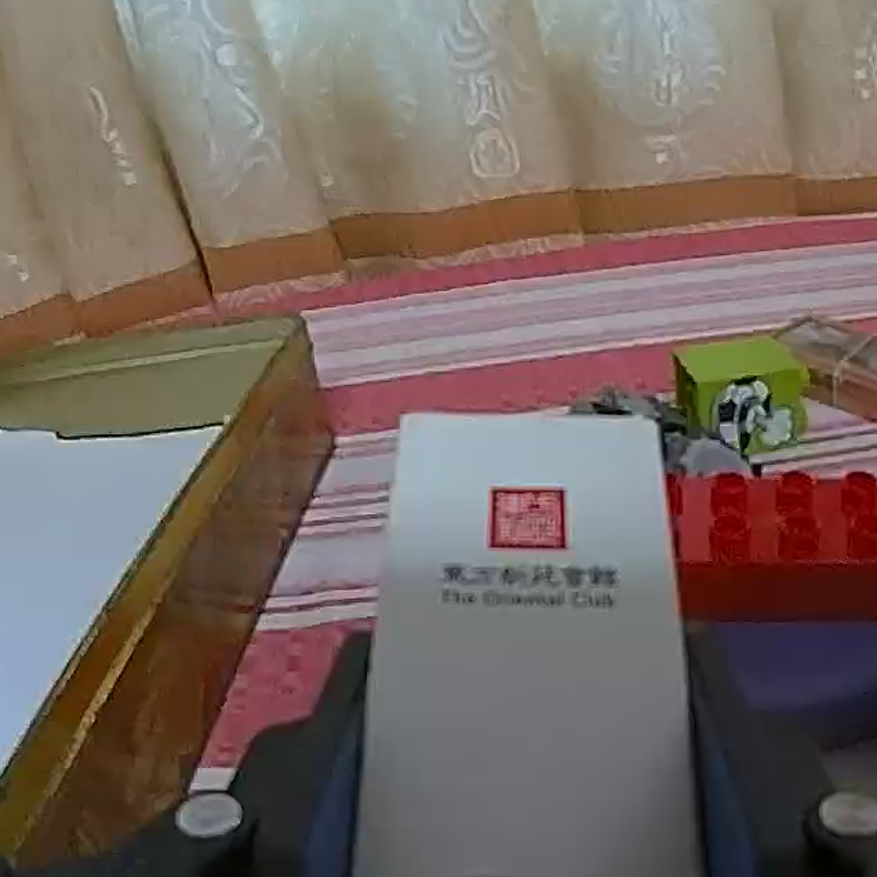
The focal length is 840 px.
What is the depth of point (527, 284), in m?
0.479
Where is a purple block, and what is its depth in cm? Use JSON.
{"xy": [833, 679], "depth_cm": 16.7}
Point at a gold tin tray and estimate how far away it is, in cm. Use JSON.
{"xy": [106, 753], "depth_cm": 15.0}
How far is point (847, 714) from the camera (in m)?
0.167
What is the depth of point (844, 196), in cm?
55.2
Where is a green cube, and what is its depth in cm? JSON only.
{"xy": [742, 392], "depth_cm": 27.6}
